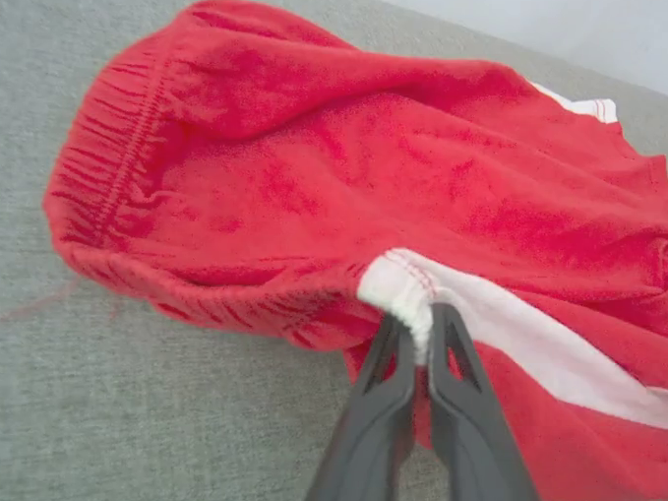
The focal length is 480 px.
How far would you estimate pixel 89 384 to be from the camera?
0.456 ft

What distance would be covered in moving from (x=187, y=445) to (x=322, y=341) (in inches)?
1.74

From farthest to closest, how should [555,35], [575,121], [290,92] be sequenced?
[555,35]
[575,121]
[290,92]

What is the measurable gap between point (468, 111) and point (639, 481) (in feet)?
0.58

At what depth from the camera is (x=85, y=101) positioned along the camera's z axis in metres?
0.15

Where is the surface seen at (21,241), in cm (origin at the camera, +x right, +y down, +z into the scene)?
(-8.6, -0.3, 15.4)

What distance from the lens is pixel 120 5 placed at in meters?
0.22

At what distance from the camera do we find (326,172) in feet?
0.59

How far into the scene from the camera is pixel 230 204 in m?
0.17

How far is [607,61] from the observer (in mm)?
558

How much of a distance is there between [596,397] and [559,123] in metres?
0.17

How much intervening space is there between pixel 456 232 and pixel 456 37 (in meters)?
0.19

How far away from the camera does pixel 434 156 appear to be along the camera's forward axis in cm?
19.2

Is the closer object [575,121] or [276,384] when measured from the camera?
[276,384]

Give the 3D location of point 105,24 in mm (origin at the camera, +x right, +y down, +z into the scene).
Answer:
(-90, -91, 212)

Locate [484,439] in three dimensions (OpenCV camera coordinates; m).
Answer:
(0.021, 0.027, 0.066)

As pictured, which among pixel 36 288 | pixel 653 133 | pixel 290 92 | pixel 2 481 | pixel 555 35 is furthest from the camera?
pixel 555 35

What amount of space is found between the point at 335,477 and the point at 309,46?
0.516 ft

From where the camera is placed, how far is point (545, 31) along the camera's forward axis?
1.687ft

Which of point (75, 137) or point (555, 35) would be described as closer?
point (75, 137)

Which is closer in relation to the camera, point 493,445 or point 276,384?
point 493,445

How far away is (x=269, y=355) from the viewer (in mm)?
154

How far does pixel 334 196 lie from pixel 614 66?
57.8 cm
